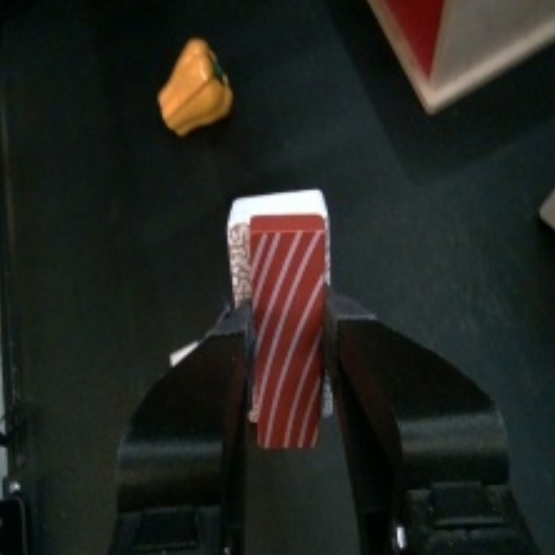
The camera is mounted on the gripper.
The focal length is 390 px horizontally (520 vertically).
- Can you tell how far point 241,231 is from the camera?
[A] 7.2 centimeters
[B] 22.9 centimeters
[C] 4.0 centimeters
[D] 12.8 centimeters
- D
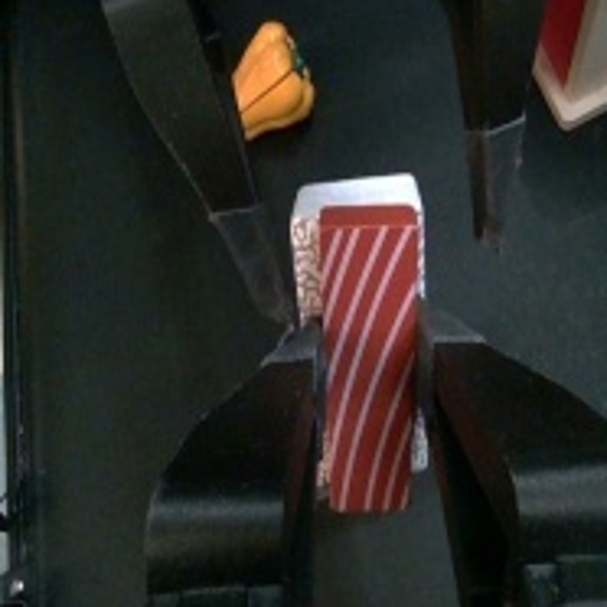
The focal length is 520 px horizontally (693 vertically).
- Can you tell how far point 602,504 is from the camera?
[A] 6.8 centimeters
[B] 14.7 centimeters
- A
